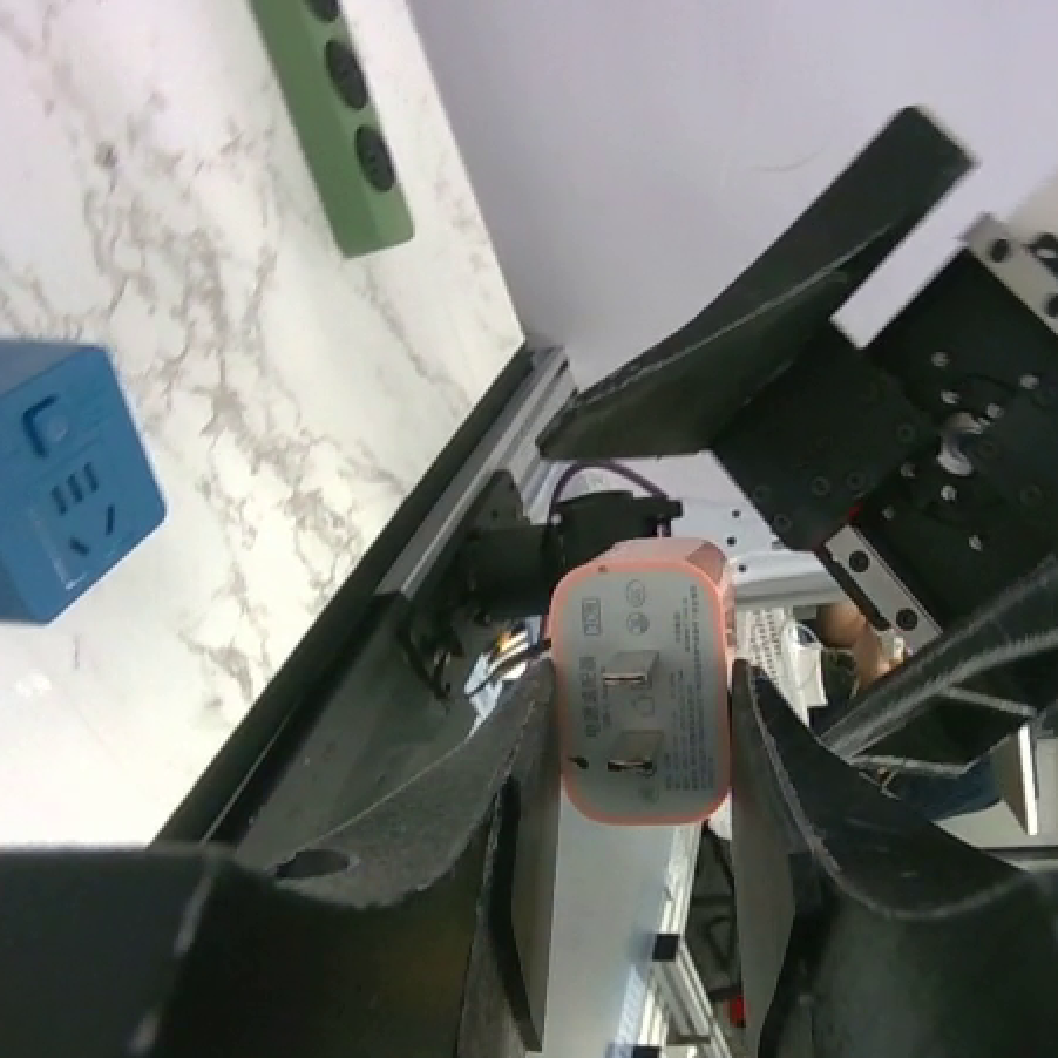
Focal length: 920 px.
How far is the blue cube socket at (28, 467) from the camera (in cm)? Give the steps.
Physical size ≈ 7.6 cm
Edges: (28, 341), (28, 620)
Apparent size = 620 - 341 = 279 px
Depth = focal length · physical size / apparent size = 920 · 7.6 / 279 = 25.1 cm
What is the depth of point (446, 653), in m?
0.583
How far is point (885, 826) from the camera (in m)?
0.079
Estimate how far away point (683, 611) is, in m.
0.140
